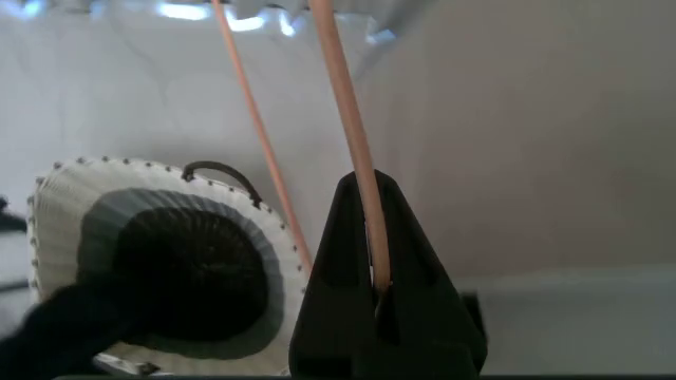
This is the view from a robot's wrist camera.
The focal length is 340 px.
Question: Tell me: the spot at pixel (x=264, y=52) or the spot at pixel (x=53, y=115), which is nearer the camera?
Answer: spot at pixel (x=53, y=115)

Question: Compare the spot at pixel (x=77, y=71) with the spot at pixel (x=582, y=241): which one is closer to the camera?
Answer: spot at pixel (x=582, y=241)

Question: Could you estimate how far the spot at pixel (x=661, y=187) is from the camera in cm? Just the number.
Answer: 58.6

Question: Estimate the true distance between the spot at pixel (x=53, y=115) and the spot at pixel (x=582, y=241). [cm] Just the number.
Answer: 139.3

